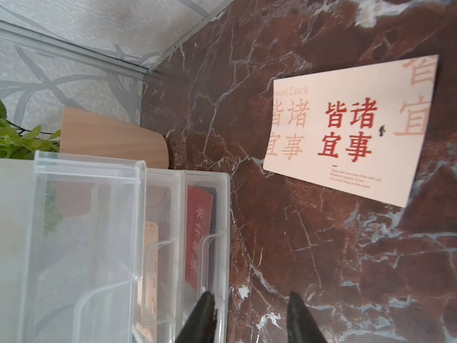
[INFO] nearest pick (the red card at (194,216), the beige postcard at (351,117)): the beige postcard
